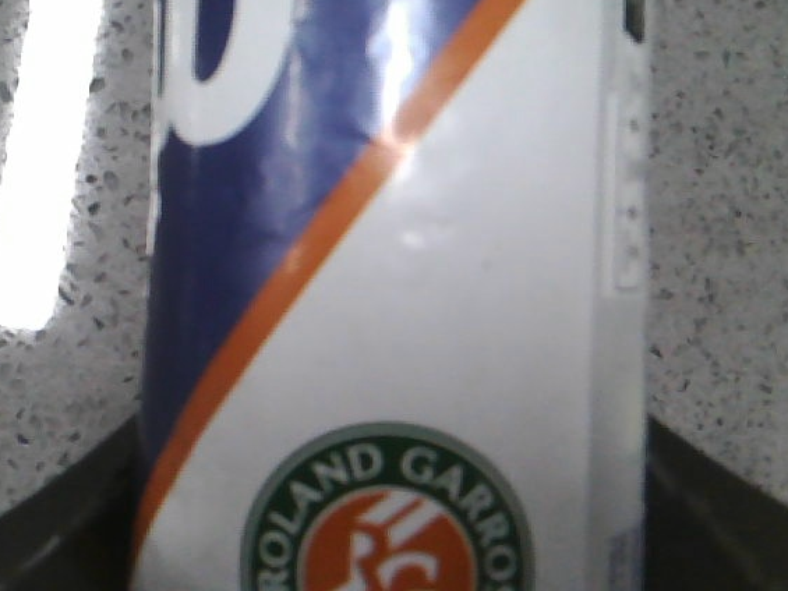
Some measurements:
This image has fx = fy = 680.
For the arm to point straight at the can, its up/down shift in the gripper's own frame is 5 cm up.
